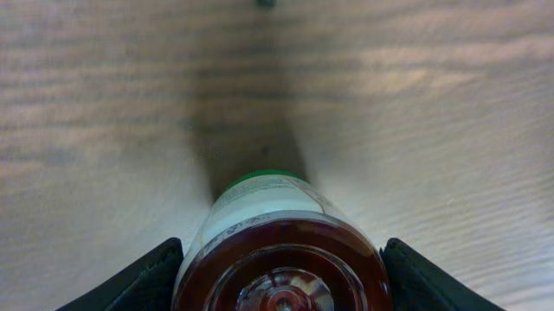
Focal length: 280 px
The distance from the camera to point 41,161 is 16.3 cm.
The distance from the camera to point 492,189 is 19.6 cm.
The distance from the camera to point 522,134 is 19.8 cm.
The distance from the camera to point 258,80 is 17.7 cm.
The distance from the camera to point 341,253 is 8.1 cm.
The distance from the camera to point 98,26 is 16.7 cm.
